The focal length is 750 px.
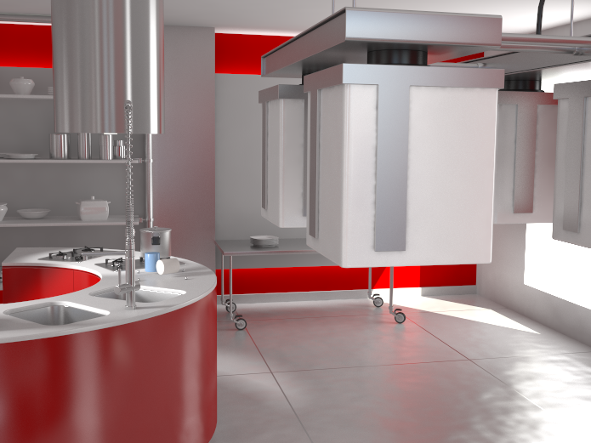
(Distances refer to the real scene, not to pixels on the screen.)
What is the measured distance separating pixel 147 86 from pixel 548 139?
391 cm

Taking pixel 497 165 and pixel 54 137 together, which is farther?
pixel 54 137

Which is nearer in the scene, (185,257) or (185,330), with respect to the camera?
(185,330)

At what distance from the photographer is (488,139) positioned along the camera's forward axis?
0.47 meters

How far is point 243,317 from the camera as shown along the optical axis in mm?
6874

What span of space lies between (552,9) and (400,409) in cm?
313

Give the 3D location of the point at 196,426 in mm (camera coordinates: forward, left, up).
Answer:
(3671, 480, -990)

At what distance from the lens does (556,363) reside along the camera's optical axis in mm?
5517

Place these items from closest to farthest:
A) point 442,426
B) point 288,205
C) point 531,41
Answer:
point 531,41 < point 288,205 < point 442,426

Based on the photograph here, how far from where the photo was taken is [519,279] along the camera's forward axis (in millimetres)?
7044

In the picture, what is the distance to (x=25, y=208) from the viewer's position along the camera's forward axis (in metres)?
6.65

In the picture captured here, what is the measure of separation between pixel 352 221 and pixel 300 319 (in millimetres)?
6425

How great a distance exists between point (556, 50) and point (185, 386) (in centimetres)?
322

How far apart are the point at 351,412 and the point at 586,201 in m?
4.15

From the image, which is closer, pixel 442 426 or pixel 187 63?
pixel 442 426

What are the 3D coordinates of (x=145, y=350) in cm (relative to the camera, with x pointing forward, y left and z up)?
(328, 64, -56)

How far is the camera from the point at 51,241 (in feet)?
22.1

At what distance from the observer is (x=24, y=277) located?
4.56 metres

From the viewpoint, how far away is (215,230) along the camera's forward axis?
702 cm

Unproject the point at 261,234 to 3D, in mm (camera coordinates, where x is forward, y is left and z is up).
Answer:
(7113, 318, -119)

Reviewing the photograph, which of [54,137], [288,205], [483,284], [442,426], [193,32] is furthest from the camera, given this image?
[483,284]

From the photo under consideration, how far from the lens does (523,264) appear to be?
6976 millimetres

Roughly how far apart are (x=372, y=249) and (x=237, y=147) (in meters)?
6.58
